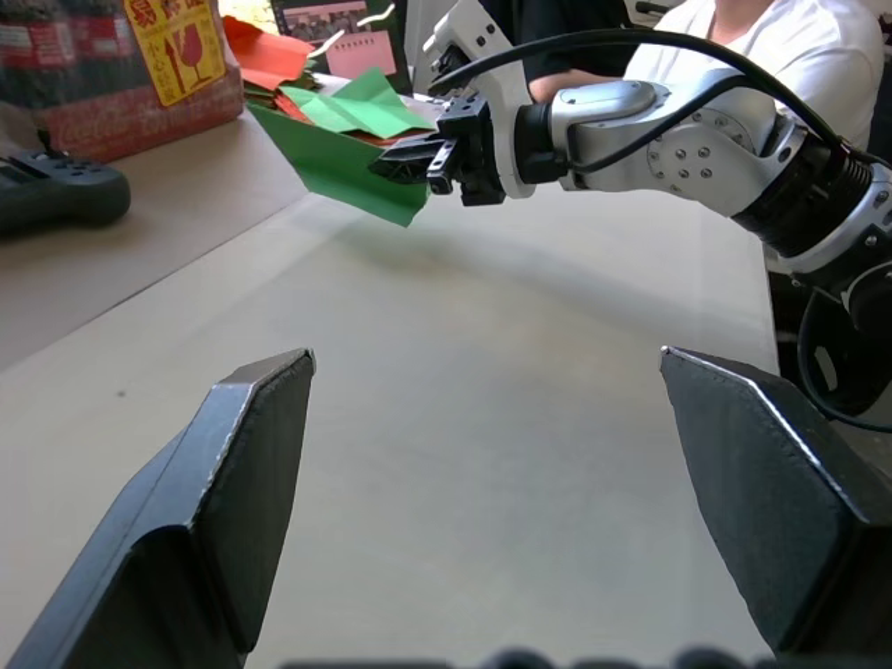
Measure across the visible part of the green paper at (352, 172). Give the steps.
True size ~ 12.3 cm
Edges: (275, 142), (425, 200)
Size in the image = sqrt((425 - 275)**2 + (200 - 142)**2) = 161 px
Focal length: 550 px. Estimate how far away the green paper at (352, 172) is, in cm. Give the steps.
Distance from the camera = focal length * true size / size in the image = 550 * 12.3 / 161 = 42.0 cm
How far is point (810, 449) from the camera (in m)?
0.065
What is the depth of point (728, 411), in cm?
8.1
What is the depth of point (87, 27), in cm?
41.5
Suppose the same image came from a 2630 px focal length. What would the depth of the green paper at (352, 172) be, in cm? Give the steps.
Distance from the camera = focal length * true size / size in the image = 2630 * 12.3 / 161 = 200.9 cm
